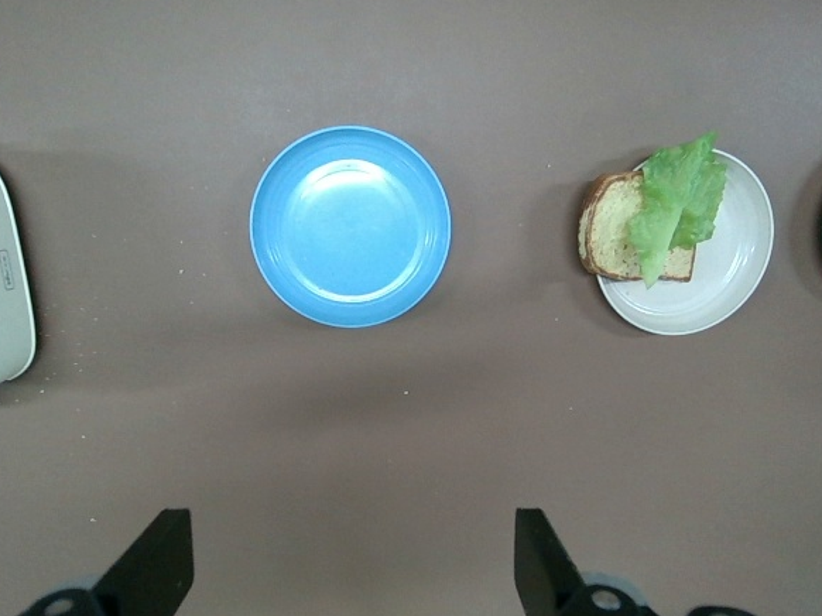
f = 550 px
The gripper should point straight at the blue plate located at (349, 211). How far must it move in each in-plane direction?
=> 1.3 inches left, then 5.1 inches up
Would a 7 inches advance of the TCP along its approach vector fall short of the blue plate located at (349, 211)? (yes/no)
=> yes
